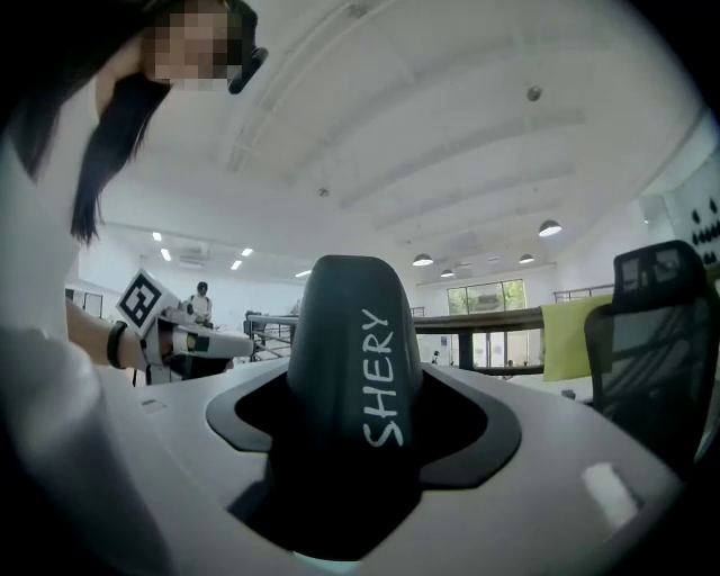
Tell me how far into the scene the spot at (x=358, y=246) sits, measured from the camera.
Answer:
4.23 metres
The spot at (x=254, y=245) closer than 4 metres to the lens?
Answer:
yes
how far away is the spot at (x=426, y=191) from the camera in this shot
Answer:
3.17 metres
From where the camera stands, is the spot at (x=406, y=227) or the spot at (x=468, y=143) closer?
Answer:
the spot at (x=468, y=143)
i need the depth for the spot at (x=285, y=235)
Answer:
2.91 metres
